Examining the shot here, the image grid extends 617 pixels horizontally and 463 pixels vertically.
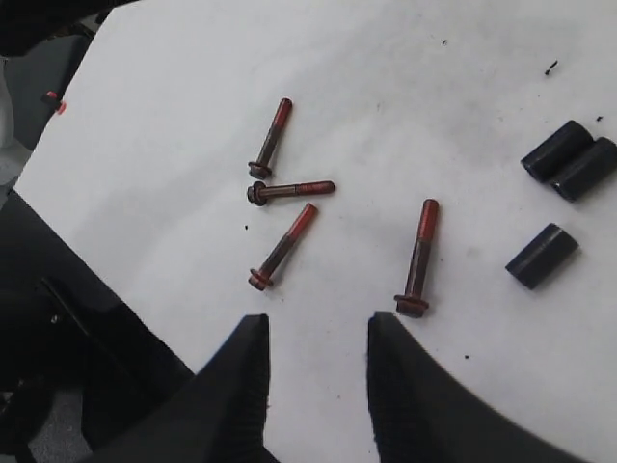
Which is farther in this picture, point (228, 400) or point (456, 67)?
point (456, 67)

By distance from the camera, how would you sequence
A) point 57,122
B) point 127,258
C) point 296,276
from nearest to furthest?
point 296,276, point 127,258, point 57,122

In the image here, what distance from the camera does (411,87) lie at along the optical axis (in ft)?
1.126

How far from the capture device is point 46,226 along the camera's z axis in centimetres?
57.3

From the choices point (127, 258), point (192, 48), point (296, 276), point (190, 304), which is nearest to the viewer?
point (296, 276)

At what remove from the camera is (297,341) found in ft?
1.064

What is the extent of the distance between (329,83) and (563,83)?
17.5cm

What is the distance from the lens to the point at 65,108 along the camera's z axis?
2.143 feet

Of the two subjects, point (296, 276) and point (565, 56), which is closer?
point (565, 56)

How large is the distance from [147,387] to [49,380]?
13.2 cm

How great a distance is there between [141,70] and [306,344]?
0.413 meters

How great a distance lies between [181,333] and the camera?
38.9cm

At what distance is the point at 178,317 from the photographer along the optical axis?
39.6 centimetres

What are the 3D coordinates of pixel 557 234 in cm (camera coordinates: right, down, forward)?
(12.6, 1.3, 24.6)

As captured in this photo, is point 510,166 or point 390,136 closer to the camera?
point 510,166

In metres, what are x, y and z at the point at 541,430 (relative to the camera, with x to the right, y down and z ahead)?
(0.110, 0.107, 0.231)

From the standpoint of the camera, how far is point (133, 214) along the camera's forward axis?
482 millimetres

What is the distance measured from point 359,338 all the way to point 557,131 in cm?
16.8

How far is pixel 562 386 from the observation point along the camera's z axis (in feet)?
0.762

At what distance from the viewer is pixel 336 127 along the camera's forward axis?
1.212ft

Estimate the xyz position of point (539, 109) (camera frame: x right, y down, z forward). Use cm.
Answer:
(13.5, -6.0, 28.6)

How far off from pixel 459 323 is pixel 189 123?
1.094ft

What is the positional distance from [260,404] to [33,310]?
450mm
